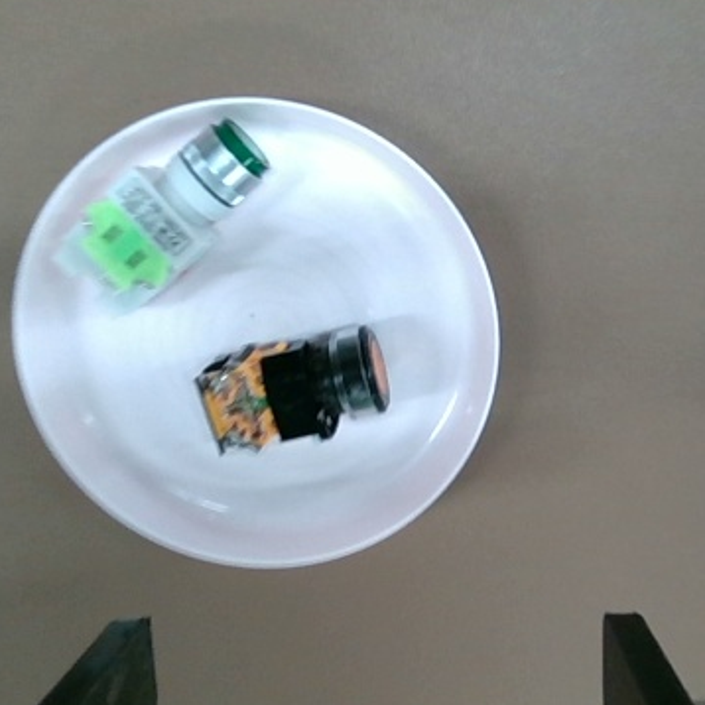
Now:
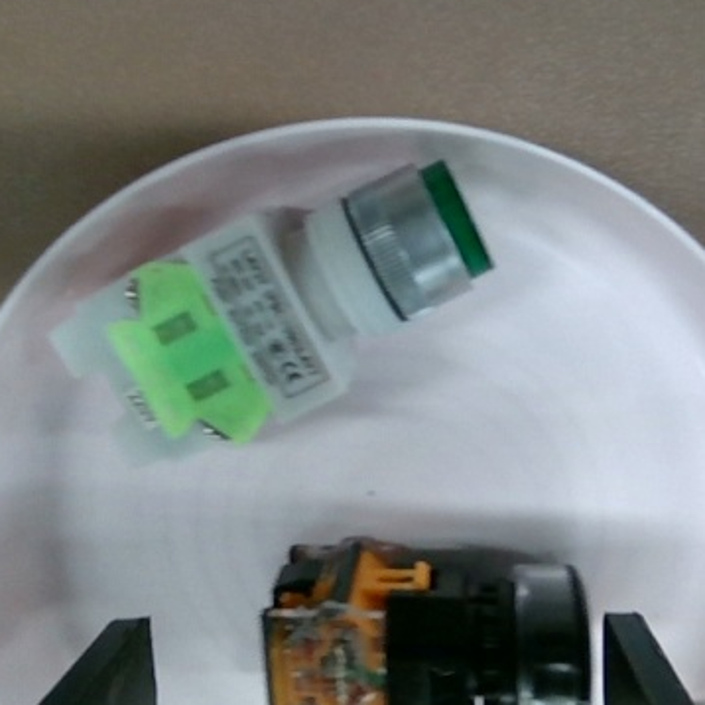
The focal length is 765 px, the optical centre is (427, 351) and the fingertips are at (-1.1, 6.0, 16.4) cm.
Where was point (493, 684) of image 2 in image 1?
[325, 389]
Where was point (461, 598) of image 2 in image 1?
[299, 350]
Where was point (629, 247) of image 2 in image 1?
[348, 142]
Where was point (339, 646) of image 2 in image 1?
[241, 388]
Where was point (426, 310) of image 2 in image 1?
[239, 198]
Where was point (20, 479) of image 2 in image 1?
[59, 343]
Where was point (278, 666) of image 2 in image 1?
[212, 407]
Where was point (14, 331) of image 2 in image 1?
[36, 264]
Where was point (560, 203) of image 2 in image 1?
[305, 127]
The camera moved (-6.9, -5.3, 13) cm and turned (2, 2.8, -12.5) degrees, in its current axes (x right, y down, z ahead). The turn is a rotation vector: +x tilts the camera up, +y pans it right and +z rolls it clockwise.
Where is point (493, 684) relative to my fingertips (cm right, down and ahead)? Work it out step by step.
In image 1: (325, 389)
Lens distortion: small
Corrected for the turn = (325, 389) rotated by (-2, -2.8, 12.5) degrees = (278, 389)
Disparity in y = 389 - 684 = -295 px
Pixels from centre = 389 - 351 = 38 px
Depth = (focal length * move down - pixels from centre * move ahead) / disparity = (765 * (-5.3) - 38 * 13) / (-295) = (-4054.5 - 494) / (-295) = -4548.5 / (-295) = 15.4 cm
Right of the camera = (x - centre x) * depth / focal length = (493 - 427) * 15.4 / 765 = 1.3 cm
Down from the camera = (y - centre y) * depth / focal length = (684 - 351) * 15.4 / 765 = 6.7 cm
From the fingertips = (right, down, depth) - fingertips = (1.3, 6.7, 15.4) - (-1.1, 6.0, 16.4) = (2.4, 0.7, -1.0) cm
Between the fingers? maybe
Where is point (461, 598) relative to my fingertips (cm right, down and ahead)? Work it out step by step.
In image 1: (299, 350)
Lens distortion: small
Corrected for the turn = (299, 350) rotated by (-2, -2.8, 12.5) degrees = (261, 345)
Disparity in y = 345 - 598 = -253 px
Pixels from centre = 345 - 351 = -6 px
Depth = (focal length * move down - pixels from centre * move ahead) / disparity = (765 * (-5.3) - (-6) * 13) / (-253) = (-4054.5 - (-78)) / (-253) = -3976.5 / (-253) = 15.7 cm
Right of the camera = (x - centre x) * depth / focal length = (461 - 427) * 15.7 / 765 = 0.7 cm
Down from the camera = (y - centre y) * depth / focal length = (598 - 351) * 15.7 / 765 = 5.1 cm
From the fingertips = (right, down, depth) - fingertips = (0.7, 5.1, 15.7) - (-1.1, 6.0, 16.4) = (1.8, -0.9, -0.7) cm
Between the fingers? yes
